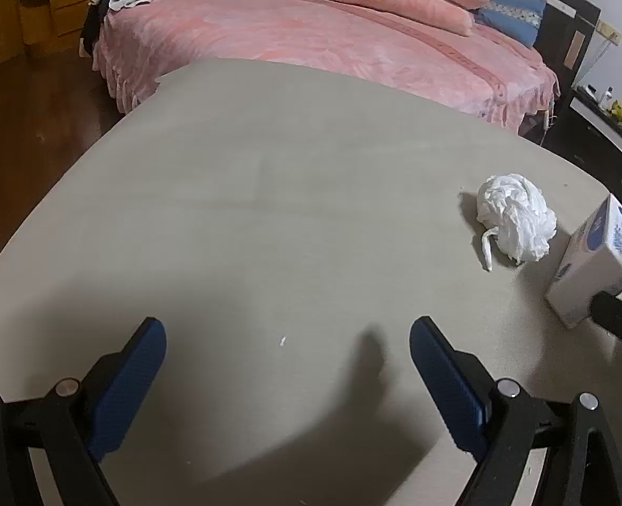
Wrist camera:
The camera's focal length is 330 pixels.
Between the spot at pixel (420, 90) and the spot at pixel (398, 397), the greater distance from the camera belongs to the spot at pixel (420, 90).
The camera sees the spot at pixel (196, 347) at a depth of 12.1 centimeters.
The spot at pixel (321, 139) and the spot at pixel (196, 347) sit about 16.7 centimeters from each other.
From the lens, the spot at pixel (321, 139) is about 22.4 centimeters away.
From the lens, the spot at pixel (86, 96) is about 127.8 centimeters away.
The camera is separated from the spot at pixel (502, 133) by 30.6 centimeters.
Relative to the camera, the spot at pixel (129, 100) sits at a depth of 79.5 centimeters.
